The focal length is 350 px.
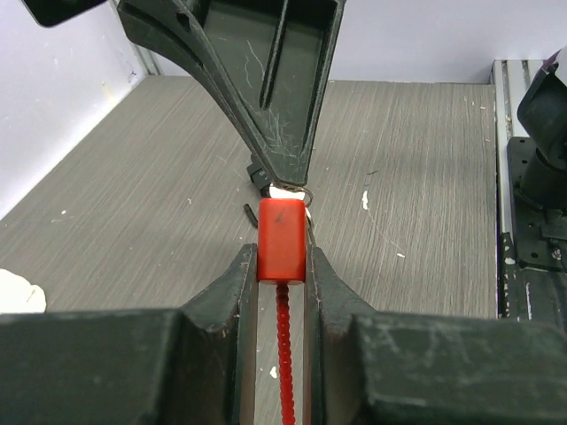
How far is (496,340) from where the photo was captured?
0.033 meters

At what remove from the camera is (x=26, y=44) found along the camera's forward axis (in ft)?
1.902

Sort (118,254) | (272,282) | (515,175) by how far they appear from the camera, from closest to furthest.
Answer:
(272,282), (515,175), (118,254)

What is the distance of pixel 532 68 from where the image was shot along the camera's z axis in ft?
1.843

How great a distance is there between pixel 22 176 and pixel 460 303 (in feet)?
2.289

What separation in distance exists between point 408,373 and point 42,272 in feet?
1.815

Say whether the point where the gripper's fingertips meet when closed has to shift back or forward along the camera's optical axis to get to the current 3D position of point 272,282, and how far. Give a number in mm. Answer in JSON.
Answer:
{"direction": "back", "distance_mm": 22}

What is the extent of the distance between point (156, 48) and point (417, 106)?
0.480 meters

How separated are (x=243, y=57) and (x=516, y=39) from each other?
24.12 inches

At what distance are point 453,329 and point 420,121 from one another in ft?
1.809

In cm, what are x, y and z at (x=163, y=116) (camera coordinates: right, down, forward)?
(-23.1, -18.8, 66.6)

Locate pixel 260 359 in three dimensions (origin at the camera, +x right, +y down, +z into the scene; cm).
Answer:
(-2.3, 14.4, 34.4)

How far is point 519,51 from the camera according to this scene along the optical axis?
1.877 feet

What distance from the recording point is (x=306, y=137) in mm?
145

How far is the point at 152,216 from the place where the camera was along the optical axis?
497mm

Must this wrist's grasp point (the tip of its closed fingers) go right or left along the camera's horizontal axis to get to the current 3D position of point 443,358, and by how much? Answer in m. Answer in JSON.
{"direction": "right", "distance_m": 0.017}

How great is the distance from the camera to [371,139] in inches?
20.49

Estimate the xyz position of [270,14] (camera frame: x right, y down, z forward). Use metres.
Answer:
(-0.006, -0.087, 0.151)

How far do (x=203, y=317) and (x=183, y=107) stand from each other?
668mm

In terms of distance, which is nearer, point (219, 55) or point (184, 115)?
point (219, 55)

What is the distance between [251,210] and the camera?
18.28 inches

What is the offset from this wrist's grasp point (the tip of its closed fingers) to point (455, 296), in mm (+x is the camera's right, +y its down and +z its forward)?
(177, 66, 200)

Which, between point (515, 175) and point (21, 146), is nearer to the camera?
point (515, 175)

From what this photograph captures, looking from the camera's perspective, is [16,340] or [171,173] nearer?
[16,340]

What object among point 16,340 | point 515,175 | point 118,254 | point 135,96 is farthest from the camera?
point 135,96

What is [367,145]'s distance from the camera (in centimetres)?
51.3

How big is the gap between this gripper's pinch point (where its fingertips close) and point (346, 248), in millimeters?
270
